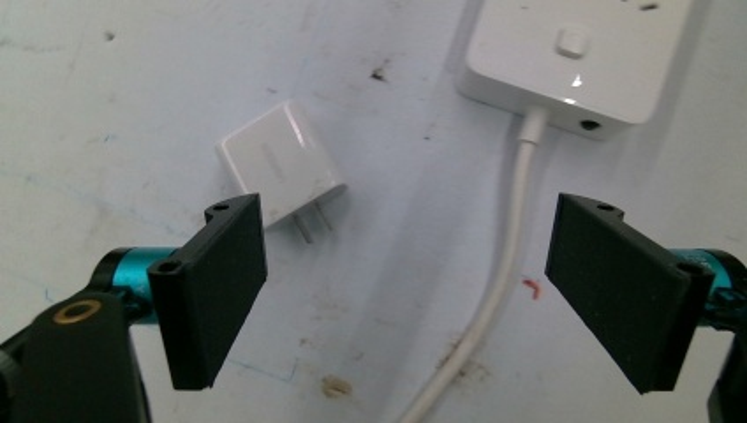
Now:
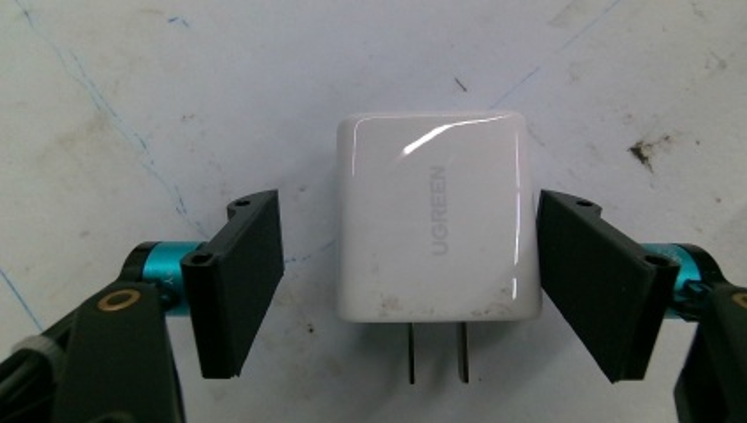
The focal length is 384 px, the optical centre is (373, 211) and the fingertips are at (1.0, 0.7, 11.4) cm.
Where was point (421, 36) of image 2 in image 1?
[239, 75]
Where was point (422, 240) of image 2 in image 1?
[273, 181]
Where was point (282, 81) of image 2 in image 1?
[181, 139]
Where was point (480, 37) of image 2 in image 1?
[269, 59]
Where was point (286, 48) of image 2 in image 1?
[173, 121]
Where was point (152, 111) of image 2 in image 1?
[126, 192]
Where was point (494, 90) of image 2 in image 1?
[290, 84]
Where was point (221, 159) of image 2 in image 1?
[174, 196]
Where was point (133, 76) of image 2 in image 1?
[105, 180]
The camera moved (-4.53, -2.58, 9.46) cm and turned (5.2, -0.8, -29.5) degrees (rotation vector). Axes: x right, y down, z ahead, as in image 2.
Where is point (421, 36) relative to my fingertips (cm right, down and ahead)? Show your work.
Same point in image 1: (239, 75)
Lens distortion: small
Without the rotation = (239, 75) rotated by (-5.2, 0.8, 29.5) degrees = (322, 67)
Parallax in x = 322 - 421 = -99 px
Pixels from centre = 322 - 373 = -51 px
Depth = (focal length × move right - pixels from centre × move ahead) / parallax = (384 × (-4.53) - (-51) × 9.46) / (-99) = (-1739.52 - (-482.46)) / (-99) = -1257.06 / (-99) = 12.7 cm
Right of the camera = (x - centre x) × depth / focal length = (421 - 373) × 12.7 / 384 = 1.6 cm
Down from the camera = (y - centre y) × depth / focal length = (36 - 211) × 12.7 / 384 = -5.8 cm
Offset = (right, down, depth) - fingertips = (1.6, -5.8, 12.7) - (1.0, 0.7, 11.4) = (0.6, -6.5, 1.3) cm
Between the fingers? no
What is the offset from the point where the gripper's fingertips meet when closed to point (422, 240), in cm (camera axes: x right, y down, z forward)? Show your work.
Same point in image 1: (273, 181)
Lens distortion: small
Without the rotation = (273, 181) rotated by (-5.2, 0.8, 29.5) degrees = (298, 171)
Parallax in x = 298 - 422 = -124 px
Pixels from centre = 298 - 373 = -75 px
Depth = (focal length × move right - pixels from centre × move ahead) / parallax = (384 × (-4.53) - (-75) × 9.46) / (-124) = (-1739.52 - (-709.5)) / (-124) = -1030.02 / (-124) = 8.3 cm
Right of the camera = (x - centre x) × depth / focal length = (422 - 373) × 8.3 / 384 = 1.1 cm
Down from the camera = (y - centre y) × depth / focal length = (240 - 211) × 8.3 / 384 = 0.6 cm
Offset = (right, down, depth) - fingertips = (1.1, 0.6, 8.3) - (1.0, 0.7, 11.4) = (0.1, -0.1, -3.1) cm
Between the fingers? maybe
